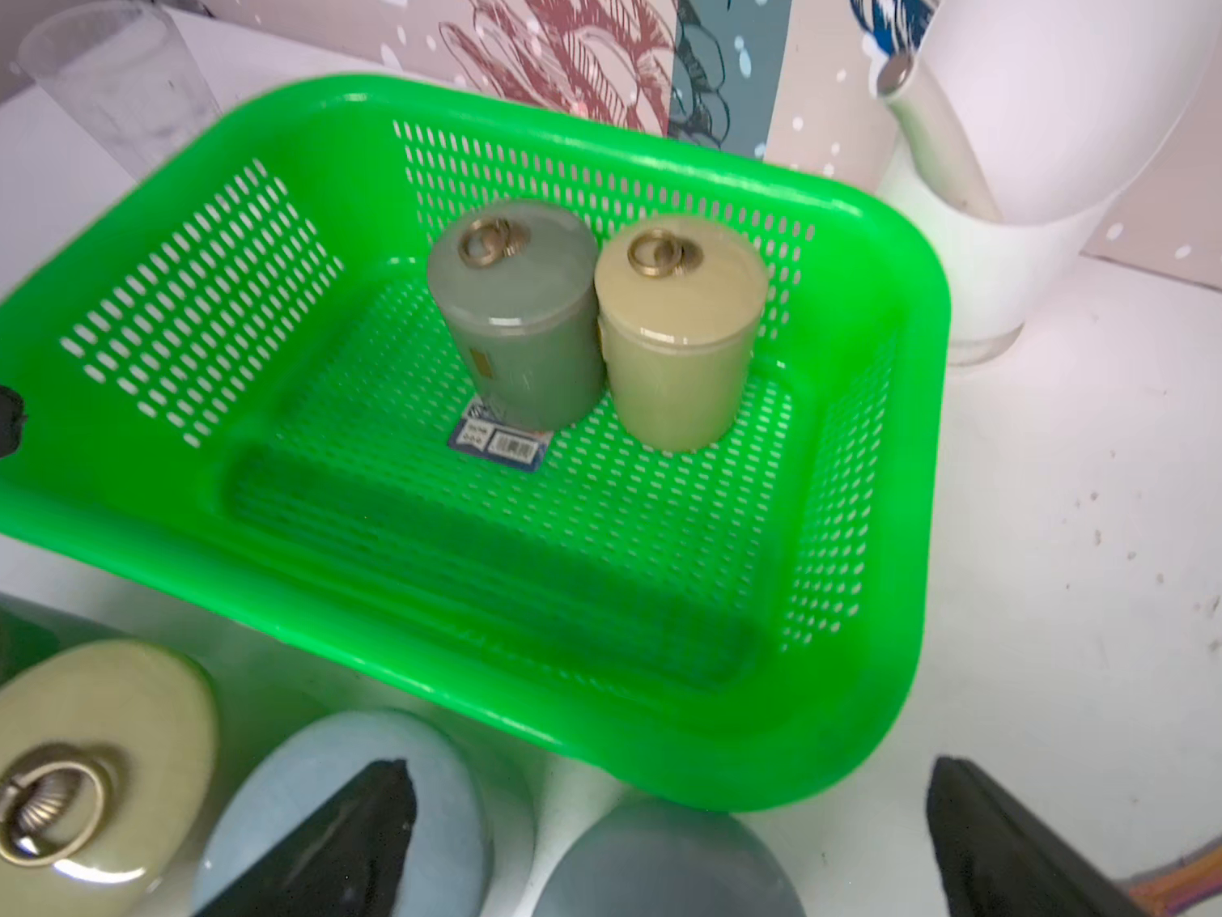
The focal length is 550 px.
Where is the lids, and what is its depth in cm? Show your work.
Location: (718, 278)
Edges: (595, 280), (768, 280)
Apparent size = 768 − 595 = 173 px
Physical size ≈ 7.9 cm
Depth = focal length × physical size / apparent size = 550 × 7.9 / 173 = 25.1 cm
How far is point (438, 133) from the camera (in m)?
0.309
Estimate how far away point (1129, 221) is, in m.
0.420
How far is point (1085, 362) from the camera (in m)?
0.361
